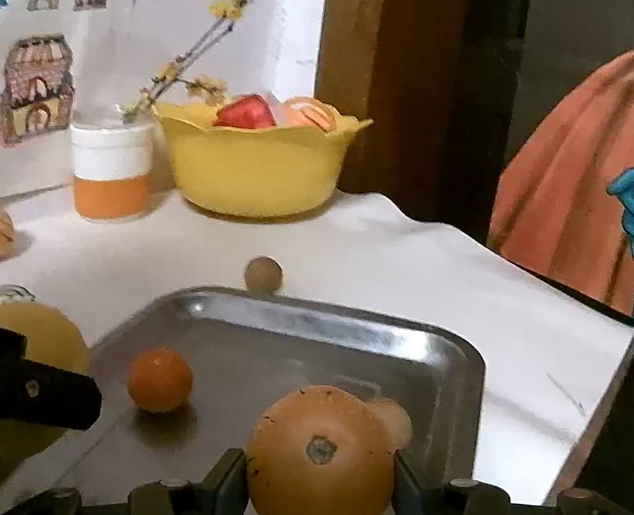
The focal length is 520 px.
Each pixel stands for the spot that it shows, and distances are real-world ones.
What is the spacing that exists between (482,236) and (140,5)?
571 millimetres

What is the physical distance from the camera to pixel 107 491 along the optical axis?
18.8cm

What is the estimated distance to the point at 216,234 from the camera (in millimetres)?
473

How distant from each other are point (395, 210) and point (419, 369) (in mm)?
317

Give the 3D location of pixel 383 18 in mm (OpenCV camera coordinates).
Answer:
(75, -282, 558)

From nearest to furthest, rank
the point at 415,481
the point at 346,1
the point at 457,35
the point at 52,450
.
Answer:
the point at 415,481, the point at 52,450, the point at 346,1, the point at 457,35

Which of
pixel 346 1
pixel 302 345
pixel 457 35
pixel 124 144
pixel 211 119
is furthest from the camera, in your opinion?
pixel 457 35

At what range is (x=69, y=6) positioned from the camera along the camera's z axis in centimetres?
42.0

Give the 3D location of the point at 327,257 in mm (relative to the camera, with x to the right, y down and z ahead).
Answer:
(9, 0, 451)

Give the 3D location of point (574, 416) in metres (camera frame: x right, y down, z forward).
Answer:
(0.155, 0.091, 0.273)

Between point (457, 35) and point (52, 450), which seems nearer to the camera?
point (52, 450)

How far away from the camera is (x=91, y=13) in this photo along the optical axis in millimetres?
442

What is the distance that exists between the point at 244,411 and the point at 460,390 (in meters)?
0.109

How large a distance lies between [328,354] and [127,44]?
1.307ft

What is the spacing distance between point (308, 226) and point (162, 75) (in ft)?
0.671

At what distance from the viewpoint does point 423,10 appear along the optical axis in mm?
606

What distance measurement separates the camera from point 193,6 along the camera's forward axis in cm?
53.0

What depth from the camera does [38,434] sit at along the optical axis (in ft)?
0.490

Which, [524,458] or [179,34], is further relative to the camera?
[179,34]

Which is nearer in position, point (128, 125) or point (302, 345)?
point (302, 345)

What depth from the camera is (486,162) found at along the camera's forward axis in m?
0.733

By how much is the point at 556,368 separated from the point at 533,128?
45.6 cm

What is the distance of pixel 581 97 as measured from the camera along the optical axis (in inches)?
24.06
